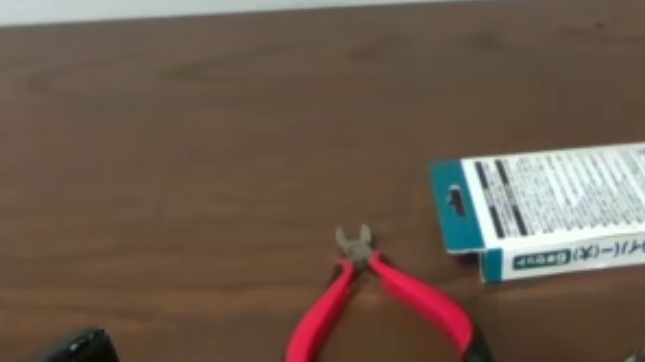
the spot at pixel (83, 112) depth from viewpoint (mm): 500
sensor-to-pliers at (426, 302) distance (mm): 317
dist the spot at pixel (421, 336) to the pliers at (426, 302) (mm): 15
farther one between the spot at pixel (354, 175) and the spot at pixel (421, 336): spot at pixel (354, 175)
